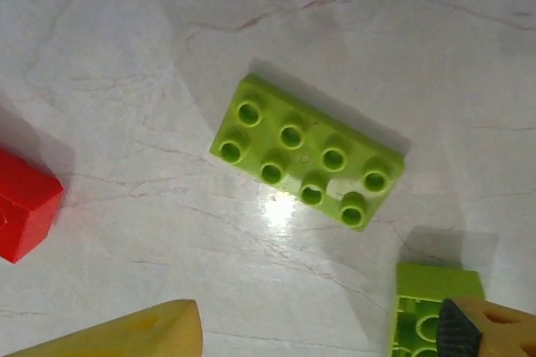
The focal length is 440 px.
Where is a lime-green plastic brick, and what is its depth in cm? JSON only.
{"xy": [274, 137], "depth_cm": 15.3}
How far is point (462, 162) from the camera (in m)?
0.157
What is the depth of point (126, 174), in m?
0.181
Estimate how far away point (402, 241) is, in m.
0.174
